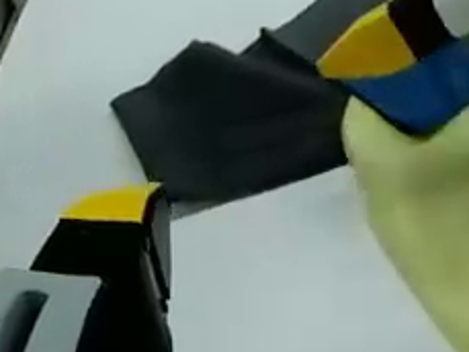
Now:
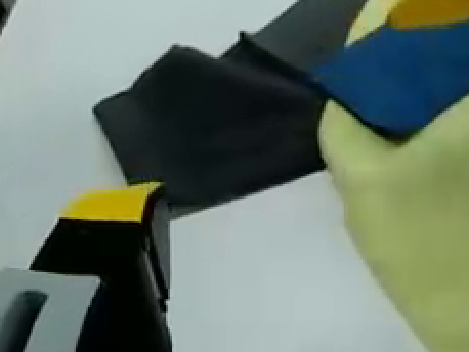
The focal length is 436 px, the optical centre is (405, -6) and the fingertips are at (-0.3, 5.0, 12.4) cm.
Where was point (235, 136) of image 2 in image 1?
[256, 131]
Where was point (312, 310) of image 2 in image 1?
[332, 304]
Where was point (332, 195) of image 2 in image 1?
[354, 190]
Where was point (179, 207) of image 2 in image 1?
[198, 202]
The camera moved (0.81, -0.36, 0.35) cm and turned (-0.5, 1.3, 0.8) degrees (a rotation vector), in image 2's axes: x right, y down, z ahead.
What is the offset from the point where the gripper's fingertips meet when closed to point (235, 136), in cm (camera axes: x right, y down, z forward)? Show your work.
Same point in image 1: (256, 131)
Lens distortion: too large to triangulate
Depth by eye ~ 25.4 cm
Right of the camera ~ -10.9 cm
Down from the camera ~ 9.1 cm
Offset = (right, down, depth) - fingertips = (-10.9, 9.1, 25.4) - (-0.3, 5.0, 12.4) = (-10.6, 4.1, 13.0) cm
Would closing now pinch that exact spot? no
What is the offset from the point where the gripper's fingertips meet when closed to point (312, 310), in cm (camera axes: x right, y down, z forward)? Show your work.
Same point in image 1: (332, 304)
Lens distortion: too large to triangulate
Depth by eye ~ 16.7 cm
Right of the camera ~ -4.5 cm
Down from the camera ~ 15.4 cm
Offset = (right, down, depth) - fingertips = (-4.5, 15.4, 16.7) - (-0.3, 5.0, 12.4) = (-4.2, 10.4, 4.3) cm
Would closing now pinch that exact spot? no
